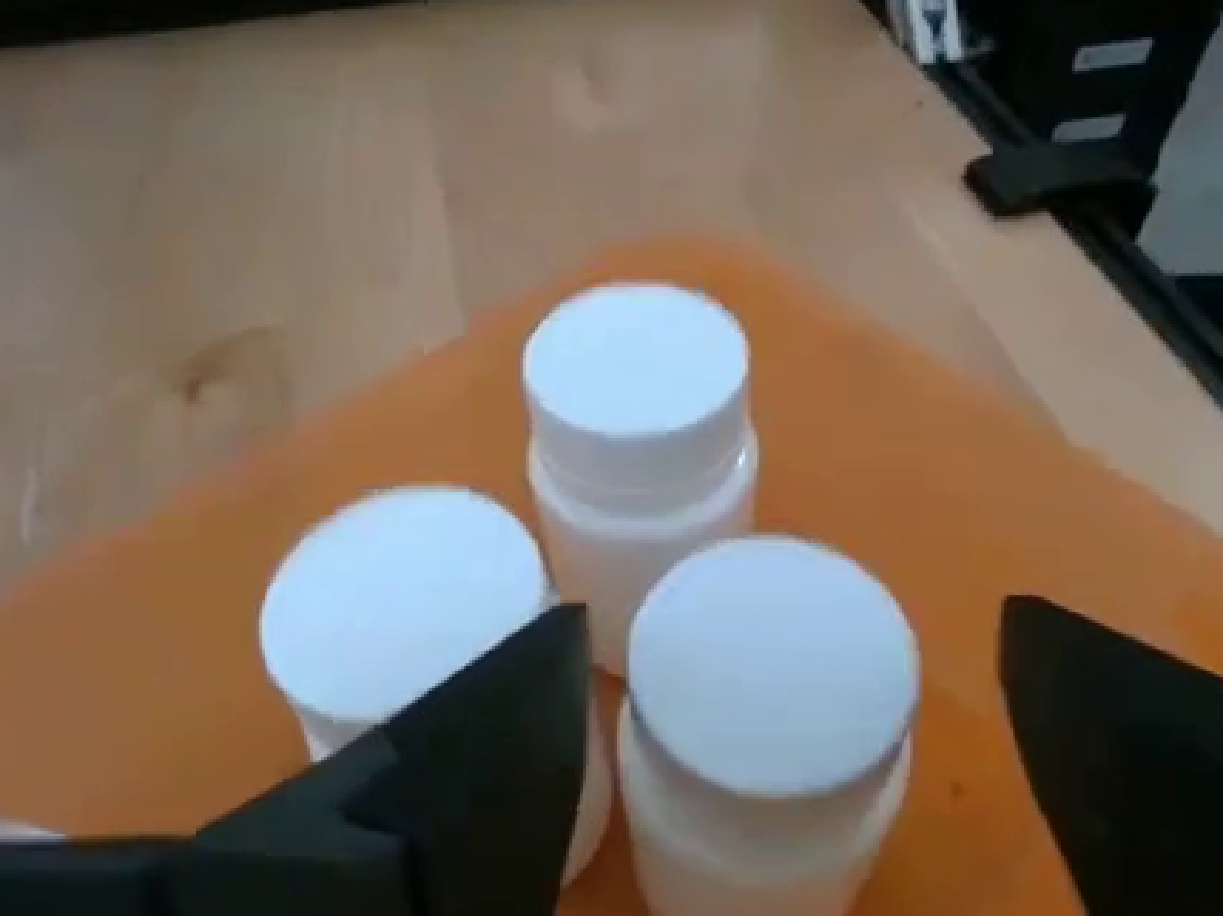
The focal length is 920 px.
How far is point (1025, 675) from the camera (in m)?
0.10
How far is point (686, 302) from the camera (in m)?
0.15
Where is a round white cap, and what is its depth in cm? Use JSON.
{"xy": [769, 647], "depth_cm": 10.8}
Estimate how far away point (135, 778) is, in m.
0.17
